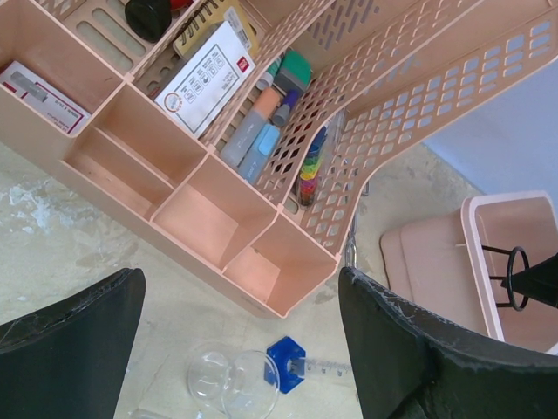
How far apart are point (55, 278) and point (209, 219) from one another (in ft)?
0.455

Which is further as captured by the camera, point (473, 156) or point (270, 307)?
point (473, 156)

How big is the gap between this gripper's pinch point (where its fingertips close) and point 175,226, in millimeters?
200

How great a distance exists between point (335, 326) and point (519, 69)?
1.075ft

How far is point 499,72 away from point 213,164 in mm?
276

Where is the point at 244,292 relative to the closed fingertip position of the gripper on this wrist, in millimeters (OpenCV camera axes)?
(-17, 51, 199)

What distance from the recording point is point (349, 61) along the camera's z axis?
44.1 centimetres

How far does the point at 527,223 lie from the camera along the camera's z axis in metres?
0.630

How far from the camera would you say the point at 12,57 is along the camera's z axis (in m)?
0.285

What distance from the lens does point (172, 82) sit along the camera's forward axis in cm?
33.0

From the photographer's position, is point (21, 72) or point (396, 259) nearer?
point (21, 72)

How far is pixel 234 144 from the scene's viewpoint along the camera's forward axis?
40.3 cm

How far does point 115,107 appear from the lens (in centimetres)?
29.4

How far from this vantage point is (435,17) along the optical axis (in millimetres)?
336

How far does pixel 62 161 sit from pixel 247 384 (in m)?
0.268

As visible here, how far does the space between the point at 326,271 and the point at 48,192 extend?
25.5 cm

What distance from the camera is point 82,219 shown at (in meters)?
0.308

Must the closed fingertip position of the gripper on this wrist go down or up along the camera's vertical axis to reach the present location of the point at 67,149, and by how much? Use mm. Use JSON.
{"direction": "up", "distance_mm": 68}

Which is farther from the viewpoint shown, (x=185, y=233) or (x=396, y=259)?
(x=396, y=259)

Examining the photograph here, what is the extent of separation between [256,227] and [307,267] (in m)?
0.083

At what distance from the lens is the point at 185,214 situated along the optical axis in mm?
340

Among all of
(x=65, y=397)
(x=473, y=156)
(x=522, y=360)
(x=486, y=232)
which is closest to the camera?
(x=522, y=360)

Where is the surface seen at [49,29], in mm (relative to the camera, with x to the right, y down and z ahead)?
(-159, -125, 250)

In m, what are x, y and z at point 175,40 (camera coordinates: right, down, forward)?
(-0.108, -0.175, 0.383)

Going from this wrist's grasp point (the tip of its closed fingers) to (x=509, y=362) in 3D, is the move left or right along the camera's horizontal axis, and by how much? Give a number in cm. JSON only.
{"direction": "right", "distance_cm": 5.2}

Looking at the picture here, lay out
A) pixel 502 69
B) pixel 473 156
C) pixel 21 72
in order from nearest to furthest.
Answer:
pixel 21 72 < pixel 502 69 < pixel 473 156

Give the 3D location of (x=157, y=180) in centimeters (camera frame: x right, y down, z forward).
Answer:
(-9.8, -2.3, 29.7)
